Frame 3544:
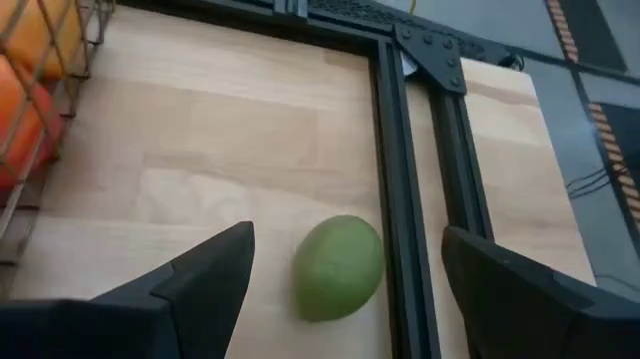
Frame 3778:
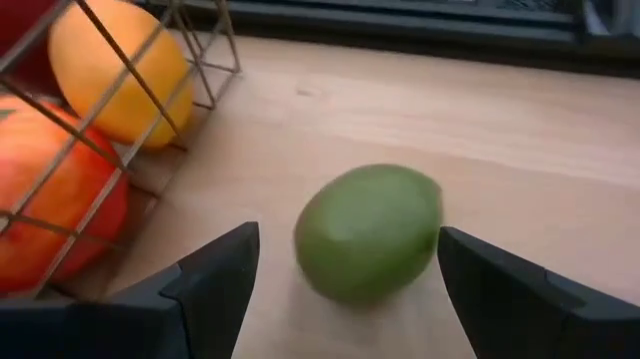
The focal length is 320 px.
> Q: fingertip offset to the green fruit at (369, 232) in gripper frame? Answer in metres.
0.006 meters to the right / 0.001 meters up / 0.001 meters forward
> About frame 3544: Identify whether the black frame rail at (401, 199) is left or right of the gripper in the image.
right
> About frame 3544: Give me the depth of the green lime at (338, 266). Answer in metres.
0.162 meters
